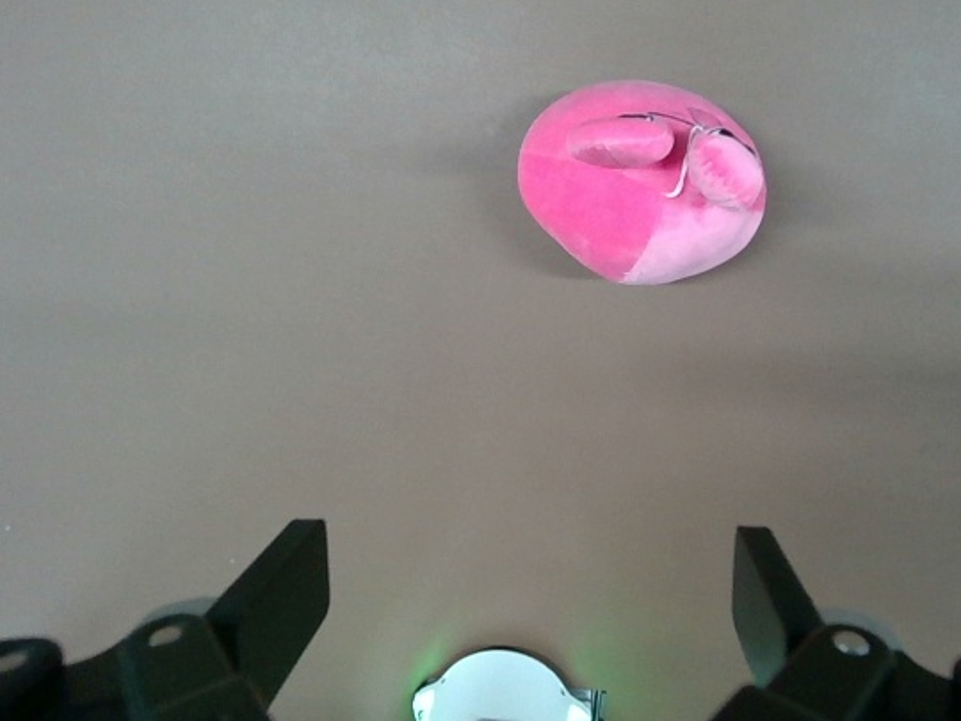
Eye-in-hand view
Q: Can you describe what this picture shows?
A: A round pink plush toy with a white string or tag loop lies on a plain surface, with two black gripper jaws and a white rounded device at the bottom edge.
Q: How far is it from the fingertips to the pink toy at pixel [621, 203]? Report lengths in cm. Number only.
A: 31
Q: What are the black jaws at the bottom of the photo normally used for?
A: They are used to grip and pick up objects.
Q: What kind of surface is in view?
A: It is a plain, smooth, greyish-beige surface.
